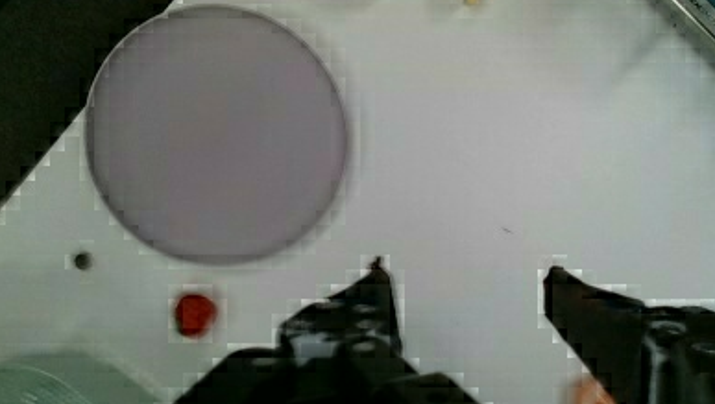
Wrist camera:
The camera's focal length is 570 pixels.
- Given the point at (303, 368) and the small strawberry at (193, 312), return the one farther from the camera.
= small strawberry at (193, 312)
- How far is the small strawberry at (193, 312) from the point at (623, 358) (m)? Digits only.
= 0.452
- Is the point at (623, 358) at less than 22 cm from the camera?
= Yes.
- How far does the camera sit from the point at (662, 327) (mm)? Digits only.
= 125
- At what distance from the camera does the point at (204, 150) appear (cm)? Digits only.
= 51.4
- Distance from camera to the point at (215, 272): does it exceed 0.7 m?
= No.
